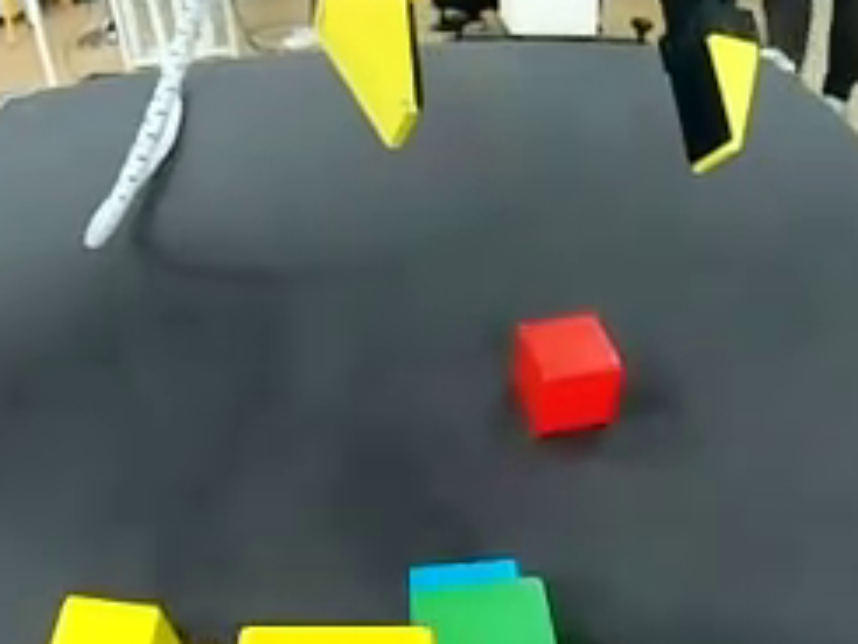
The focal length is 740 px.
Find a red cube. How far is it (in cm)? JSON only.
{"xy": [569, 362], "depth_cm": 24.9}
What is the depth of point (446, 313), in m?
0.314
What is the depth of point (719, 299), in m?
0.308
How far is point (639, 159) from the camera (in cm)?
39.6
